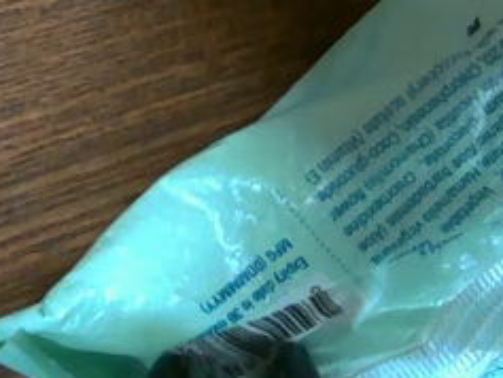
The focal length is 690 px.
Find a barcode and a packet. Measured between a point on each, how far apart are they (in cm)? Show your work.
Barcode: at (232, 347), depth: about 8.5 cm
Packet: at (472, 219), depth: about 8.3 cm
Gap across the image: about 3.3 cm
Depth gap = 8.5 - 8.3 = 0.2 cm
Straight-line distance = sqrt(gap across the image^2 + depth gap^2) = sqrt(3.3^2 + 0.2^2) = 3.3 cm
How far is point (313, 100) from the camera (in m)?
0.084
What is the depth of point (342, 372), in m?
0.091
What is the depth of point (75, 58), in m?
0.089
